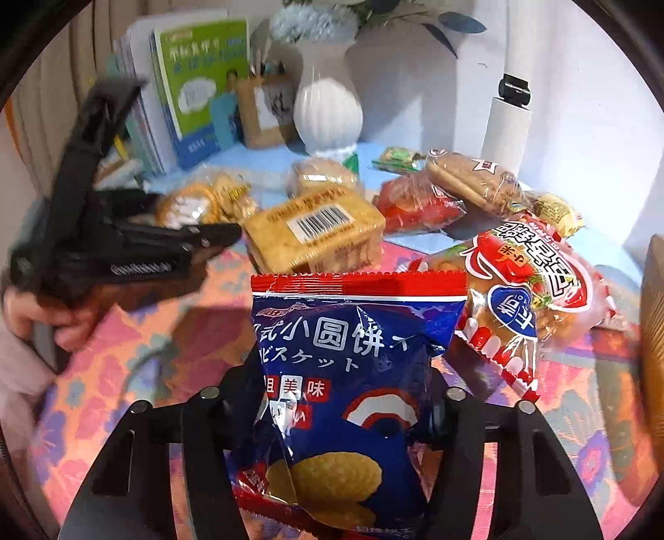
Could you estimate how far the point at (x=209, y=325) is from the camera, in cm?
14.2 centimetres.
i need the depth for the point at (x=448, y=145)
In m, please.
0.294 metres.
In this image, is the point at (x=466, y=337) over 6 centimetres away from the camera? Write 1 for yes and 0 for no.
1
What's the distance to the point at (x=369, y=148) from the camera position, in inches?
13.6 inches.
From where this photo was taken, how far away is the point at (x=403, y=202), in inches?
6.8 inches.
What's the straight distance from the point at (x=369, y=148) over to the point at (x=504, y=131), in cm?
20.6 centimetres.
